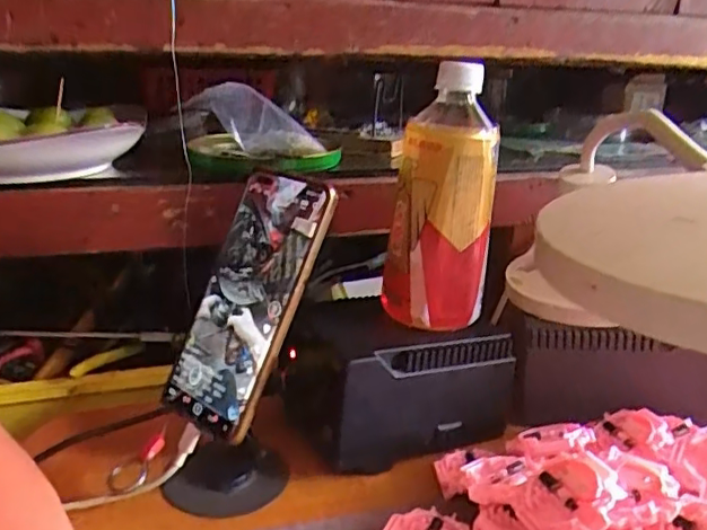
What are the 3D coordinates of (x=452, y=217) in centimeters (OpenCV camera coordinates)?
(6.8, -3.3, 45.2)

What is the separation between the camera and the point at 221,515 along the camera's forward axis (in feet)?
1.363

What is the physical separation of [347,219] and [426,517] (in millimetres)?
246

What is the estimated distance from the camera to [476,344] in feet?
1.530

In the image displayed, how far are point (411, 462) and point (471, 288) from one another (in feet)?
0.431

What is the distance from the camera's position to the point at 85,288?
695 millimetres

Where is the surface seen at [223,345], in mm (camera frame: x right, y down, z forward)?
(-81, 50, 409)

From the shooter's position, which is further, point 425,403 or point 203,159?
point 203,159

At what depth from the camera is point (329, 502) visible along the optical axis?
43.1cm

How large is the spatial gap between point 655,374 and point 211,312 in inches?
12.84

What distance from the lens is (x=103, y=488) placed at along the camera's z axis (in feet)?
1.356

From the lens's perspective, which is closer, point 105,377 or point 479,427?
point 479,427

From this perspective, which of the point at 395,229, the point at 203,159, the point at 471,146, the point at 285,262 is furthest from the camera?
the point at 203,159

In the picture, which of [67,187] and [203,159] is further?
[203,159]

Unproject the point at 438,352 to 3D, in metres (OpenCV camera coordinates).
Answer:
(0.058, 0.060, 0.452)

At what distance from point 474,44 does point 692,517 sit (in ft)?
1.285

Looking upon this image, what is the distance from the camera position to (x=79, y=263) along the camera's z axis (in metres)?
0.662

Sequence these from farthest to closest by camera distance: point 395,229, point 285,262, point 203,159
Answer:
point 203,159, point 395,229, point 285,262

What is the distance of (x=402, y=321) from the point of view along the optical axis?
477 mm

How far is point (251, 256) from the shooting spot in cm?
41.5

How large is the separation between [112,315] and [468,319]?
0.430 meters

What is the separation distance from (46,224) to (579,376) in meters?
0.408

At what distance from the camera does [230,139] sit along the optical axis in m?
0.599
